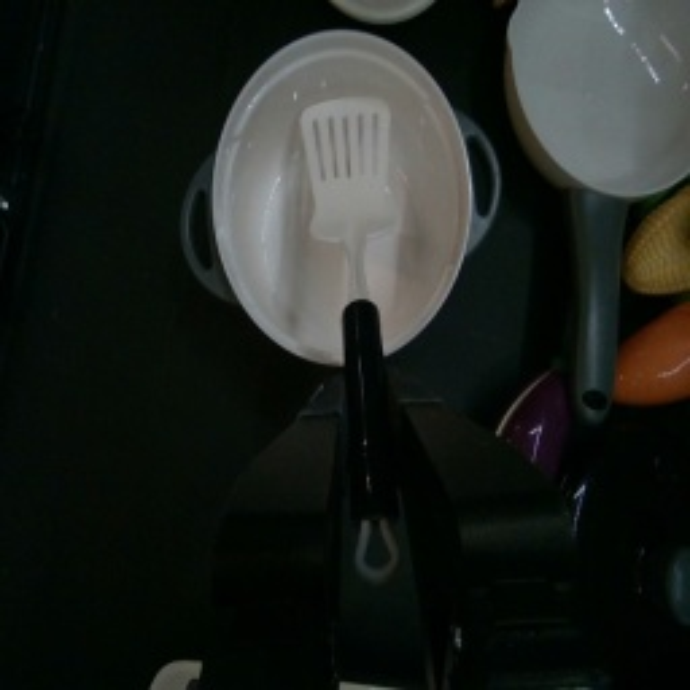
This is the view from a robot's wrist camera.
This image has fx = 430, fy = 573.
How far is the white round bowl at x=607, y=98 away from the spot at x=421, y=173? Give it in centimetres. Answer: 12.1
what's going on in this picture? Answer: a dark gripper is holding a slotted spatula over a white oval pot with grey handles, with a white pan and some colourful vegetable-like items off to the right on a dark surface.
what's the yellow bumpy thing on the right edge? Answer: it looks like an ear of corn, maybe a toy one.
